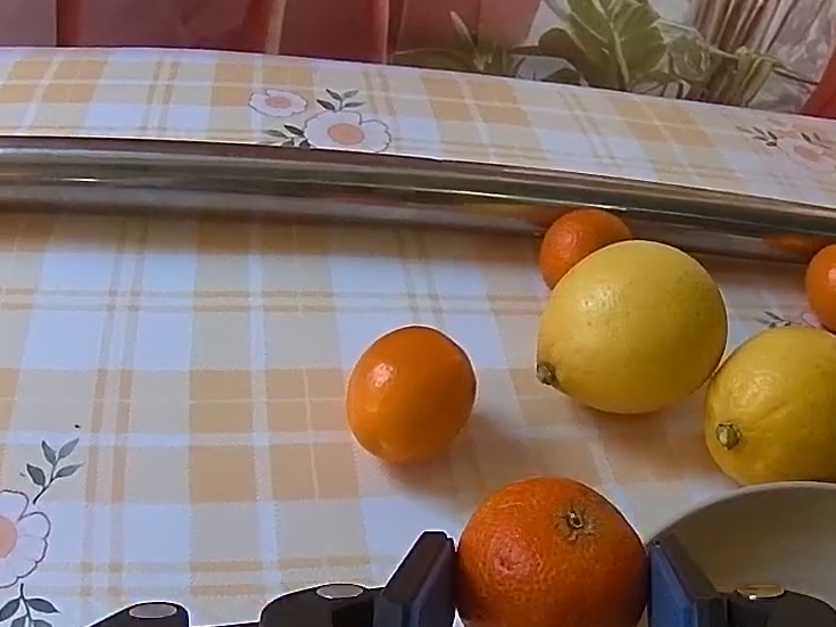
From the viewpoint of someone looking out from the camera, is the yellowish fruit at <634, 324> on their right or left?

right

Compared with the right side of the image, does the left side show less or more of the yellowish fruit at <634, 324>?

less

